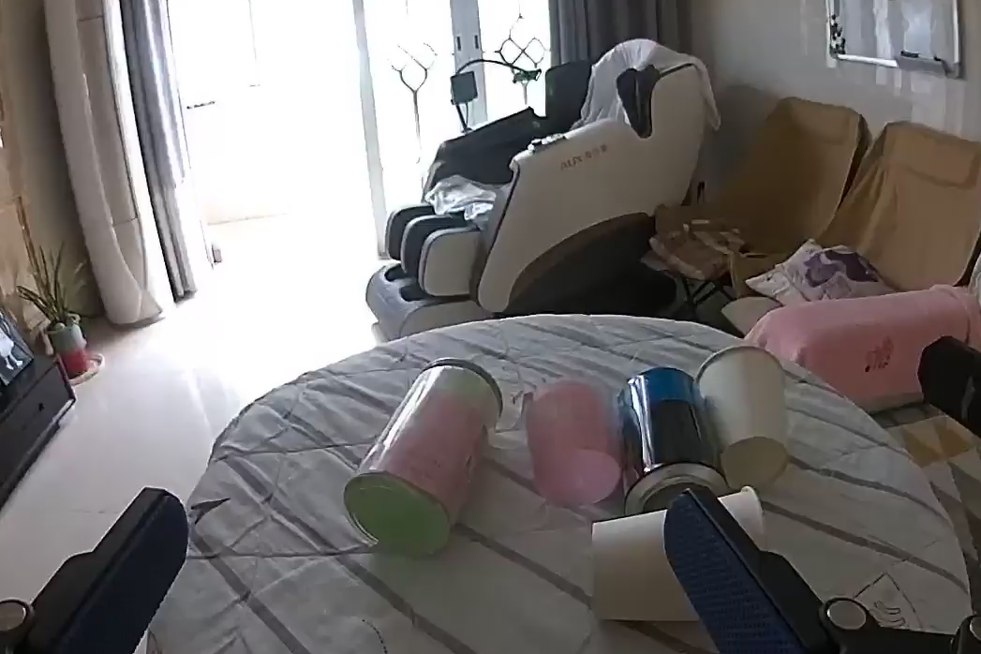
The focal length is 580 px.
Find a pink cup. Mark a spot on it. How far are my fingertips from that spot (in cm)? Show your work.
Where the fingertips would meet: pixel (420, 476), depth ≈ 13.1 cm
Pink cup: pixel (567, 417), depth ≈ 35.9 cm
Ahead = object depth - fingertip depth = 35.9 - 13.1 = 22.8 cm
Right of the fingertips ≈ 9.3 cm
Down from the fingertips ≈ 2.4 cm
Total distance = √(ahead² + right² + down²) = √(22.8² + 9.3² + 2.4²) = 24.7 cm
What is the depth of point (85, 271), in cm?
247.6
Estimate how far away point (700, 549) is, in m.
0.09
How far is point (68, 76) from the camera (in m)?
2.01
